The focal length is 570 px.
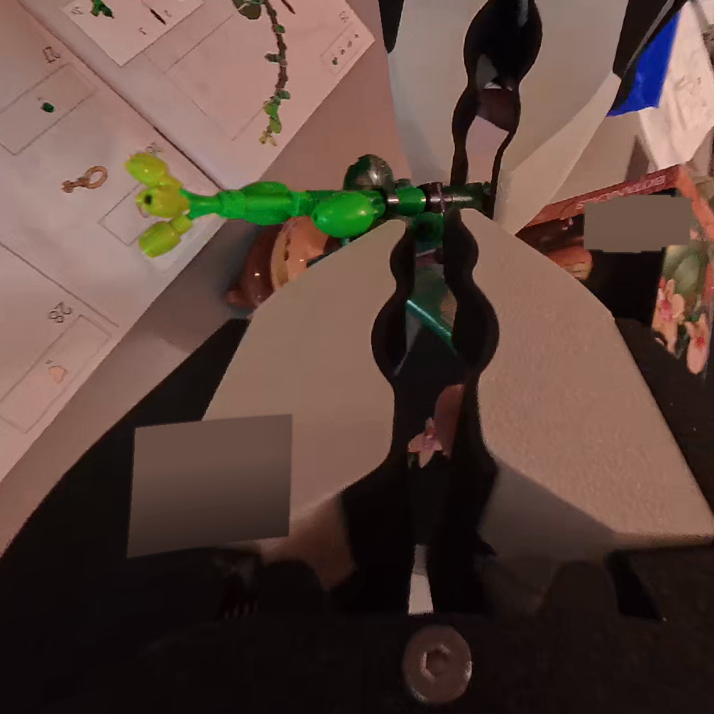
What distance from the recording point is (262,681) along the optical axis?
5.5 centimetres

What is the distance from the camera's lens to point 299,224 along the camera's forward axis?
11.91 inches

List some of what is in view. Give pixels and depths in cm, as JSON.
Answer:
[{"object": "flower-printed box", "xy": [681, 295], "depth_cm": 30.2}, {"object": "bright stem", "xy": [268, 204], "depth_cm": 11.8}, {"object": "brown LEGO pot", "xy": [260, 264], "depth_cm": 32.4}]

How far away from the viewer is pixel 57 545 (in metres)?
0.071

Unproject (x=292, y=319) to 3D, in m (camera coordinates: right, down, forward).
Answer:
(-0.010, -0.008, 0.097)

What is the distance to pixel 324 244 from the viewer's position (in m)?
0.304

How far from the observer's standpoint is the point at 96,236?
30.5 centimetres

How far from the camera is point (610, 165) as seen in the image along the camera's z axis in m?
0.654

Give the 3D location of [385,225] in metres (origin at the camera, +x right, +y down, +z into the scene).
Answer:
(0.007, -0.029, 0.116)

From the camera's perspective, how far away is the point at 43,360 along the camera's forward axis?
0.292 m

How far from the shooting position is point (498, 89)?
0.195 metres
